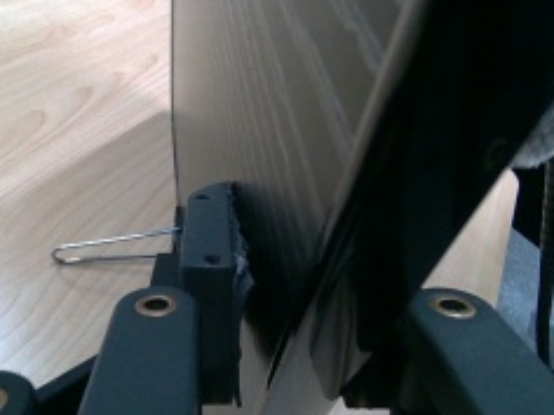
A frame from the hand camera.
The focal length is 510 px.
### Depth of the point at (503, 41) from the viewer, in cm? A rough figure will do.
5 cm.

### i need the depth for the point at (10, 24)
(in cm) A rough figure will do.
38 cm.

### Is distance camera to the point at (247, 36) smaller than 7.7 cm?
No.

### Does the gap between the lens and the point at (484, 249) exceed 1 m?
No.

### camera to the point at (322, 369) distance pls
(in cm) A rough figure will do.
8 cm.

